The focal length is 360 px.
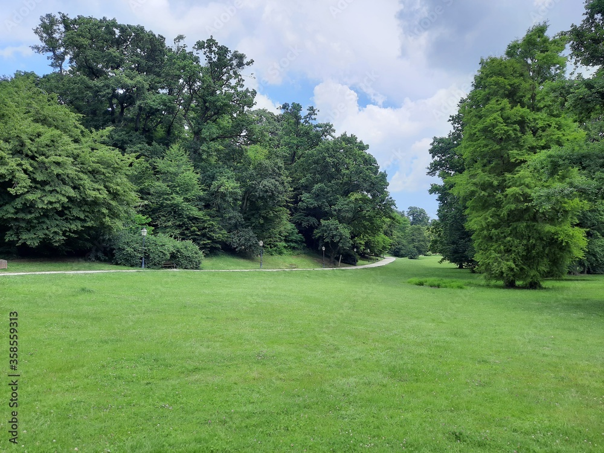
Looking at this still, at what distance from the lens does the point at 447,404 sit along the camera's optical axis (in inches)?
201

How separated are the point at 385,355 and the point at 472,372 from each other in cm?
160

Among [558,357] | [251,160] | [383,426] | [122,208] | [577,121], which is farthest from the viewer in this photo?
[251,160]

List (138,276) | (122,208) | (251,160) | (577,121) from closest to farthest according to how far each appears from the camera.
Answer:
(577,121), (138,276), (122,208), (251,160)

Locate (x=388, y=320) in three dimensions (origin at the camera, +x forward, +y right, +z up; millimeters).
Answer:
(11273, 2670, -2913)

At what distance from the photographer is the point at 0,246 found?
23.5 m

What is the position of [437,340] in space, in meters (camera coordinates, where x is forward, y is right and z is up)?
(8.74, 3.26, -2.75)

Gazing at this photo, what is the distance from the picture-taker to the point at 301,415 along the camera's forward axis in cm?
467

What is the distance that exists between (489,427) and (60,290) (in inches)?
550

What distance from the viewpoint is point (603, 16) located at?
14.3 metres

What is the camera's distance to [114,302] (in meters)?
11.8

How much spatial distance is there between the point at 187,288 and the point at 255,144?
30.1 metres

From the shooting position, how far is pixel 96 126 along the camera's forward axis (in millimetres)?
39812

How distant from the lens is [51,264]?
22.7 m

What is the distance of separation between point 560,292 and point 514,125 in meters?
9.80

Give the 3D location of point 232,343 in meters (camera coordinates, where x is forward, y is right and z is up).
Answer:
(7.83, -1.50, -2.52)

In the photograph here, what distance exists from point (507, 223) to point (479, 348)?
1683 cm

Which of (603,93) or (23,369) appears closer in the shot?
(23,369)

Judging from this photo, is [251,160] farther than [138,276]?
Yes

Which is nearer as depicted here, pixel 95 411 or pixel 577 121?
pixel 95 411

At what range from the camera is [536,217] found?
21.6m

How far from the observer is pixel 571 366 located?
6969mm

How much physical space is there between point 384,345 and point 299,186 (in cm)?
4392
